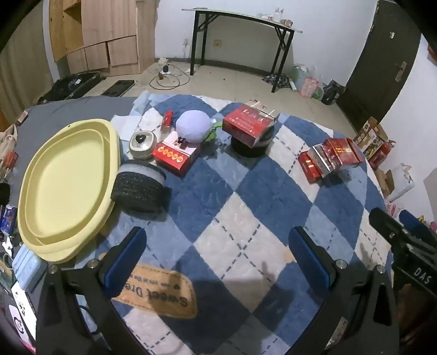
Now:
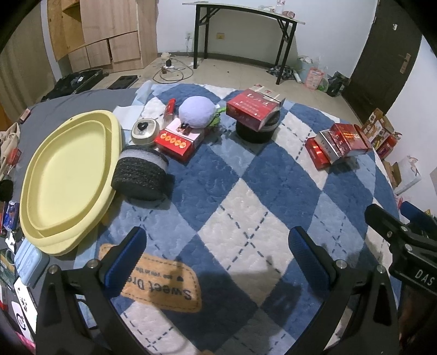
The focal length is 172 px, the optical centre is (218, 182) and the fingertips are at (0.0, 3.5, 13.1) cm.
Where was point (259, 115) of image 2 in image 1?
[254, 131]
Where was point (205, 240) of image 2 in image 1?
[200, 251]
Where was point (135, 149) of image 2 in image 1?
[134, 164]
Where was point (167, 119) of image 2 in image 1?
[164, 132]
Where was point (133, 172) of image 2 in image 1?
[133, 187]
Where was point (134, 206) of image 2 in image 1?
[132, 217]
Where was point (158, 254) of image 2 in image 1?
[156, 263]
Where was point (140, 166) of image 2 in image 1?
[139, 181]
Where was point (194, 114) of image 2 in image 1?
[191, 129]
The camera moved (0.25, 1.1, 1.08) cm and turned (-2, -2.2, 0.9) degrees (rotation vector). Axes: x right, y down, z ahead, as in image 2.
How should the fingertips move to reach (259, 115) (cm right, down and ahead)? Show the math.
Match in image 1: (254, 131)
Lens distortion: small
Corrected for the turn = (254, 131) rotated by (2, 2.2, -0.9) degrees = (261, 123)
Shift in y = 123 - 115 = 8 px, too small to triangulate
Estimated depth ≈ 20.9 cm
Right of the camera ≈ 5.4 cm
Down from the camera ≈ -8.9 cm
Offset = (right, down, depth) - fingertips = (5.4, -8.9, 20.9) - (0.0, 3.5, 13.1) = (5.4, -12.4, 7.8) cm
Would closing now pinch that exact spot? no
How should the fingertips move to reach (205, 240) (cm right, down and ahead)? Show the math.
Match in image 1: (200, 251)
Lens distortion: small
Corrected for the turn = (200, 251) rotated by (2, 2.2, -0.9) degrees = (208, 244)
Shift in y = 244 - 240 = 4 px, too small to triangulate
Estimated depth ≈ 20.1 cm
Right of the camera ≈ -1.5 cm
Down from the camera ≈ 7.1 cm
Offset = (right, down, depth) - fingertips = (-1.5, 7.1, 20.1) - (0.0, 3.5, 13.1) = (-1.5, 3.6, 7.0) cm
Would closing now pinch that exact spot? no
